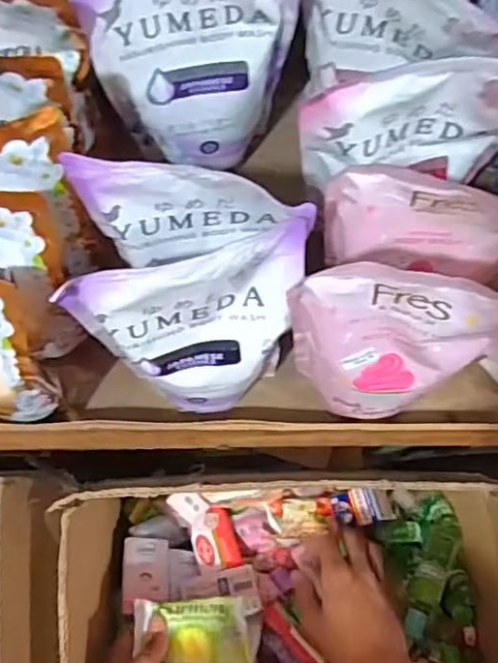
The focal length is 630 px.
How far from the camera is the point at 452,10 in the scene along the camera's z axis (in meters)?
0.352

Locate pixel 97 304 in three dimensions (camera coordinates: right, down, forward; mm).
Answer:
(-78, -14, 319)

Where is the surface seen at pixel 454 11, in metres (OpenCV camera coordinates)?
(0.110, -0.172, 0.352)

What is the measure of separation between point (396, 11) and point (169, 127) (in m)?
0.170

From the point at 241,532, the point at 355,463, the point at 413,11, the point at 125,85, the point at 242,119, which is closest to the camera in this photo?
the point at 413,11

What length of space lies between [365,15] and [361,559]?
44.7cm

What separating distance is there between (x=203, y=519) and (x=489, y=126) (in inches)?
20.56

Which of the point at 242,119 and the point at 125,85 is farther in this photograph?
the point at 242,119

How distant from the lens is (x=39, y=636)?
0.496 meters

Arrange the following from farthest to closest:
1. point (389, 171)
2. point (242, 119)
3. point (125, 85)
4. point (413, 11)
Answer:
point (242, 119), point (125, 85), point (413, 11), point (389, 171)

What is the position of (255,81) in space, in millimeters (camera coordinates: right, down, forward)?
(4, -173, 444)

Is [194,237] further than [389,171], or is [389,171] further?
[194,237]

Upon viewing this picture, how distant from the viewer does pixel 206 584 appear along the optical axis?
26.27 inches

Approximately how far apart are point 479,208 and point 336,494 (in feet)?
1.511

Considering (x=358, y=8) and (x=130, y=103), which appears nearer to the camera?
(x=358, y=8)

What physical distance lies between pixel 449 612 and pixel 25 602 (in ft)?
1.402

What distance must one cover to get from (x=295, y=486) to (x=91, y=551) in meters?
0.241

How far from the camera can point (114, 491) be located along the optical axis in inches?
19.03

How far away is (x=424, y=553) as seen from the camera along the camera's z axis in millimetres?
682

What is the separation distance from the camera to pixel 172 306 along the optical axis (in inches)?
13.49

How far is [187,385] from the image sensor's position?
41.4cm

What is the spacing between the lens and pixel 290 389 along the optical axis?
0.496 meters

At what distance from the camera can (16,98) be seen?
0.366 metres
